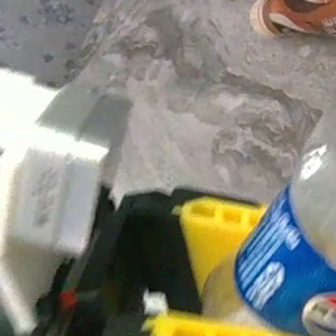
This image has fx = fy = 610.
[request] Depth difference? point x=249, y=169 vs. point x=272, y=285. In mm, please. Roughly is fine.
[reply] Around 278 millimetres, I think.
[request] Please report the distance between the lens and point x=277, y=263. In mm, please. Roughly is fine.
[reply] About 188 millimetres.
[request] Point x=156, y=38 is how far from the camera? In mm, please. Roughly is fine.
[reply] It's 631 millimetres away.
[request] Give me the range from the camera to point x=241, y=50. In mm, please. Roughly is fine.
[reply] Estimated at 521 millimetres.
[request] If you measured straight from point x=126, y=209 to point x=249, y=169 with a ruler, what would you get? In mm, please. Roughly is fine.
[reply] It comes to 227 millimetres.
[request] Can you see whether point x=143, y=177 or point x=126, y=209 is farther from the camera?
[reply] Point x=143, y=177 sits farther back.
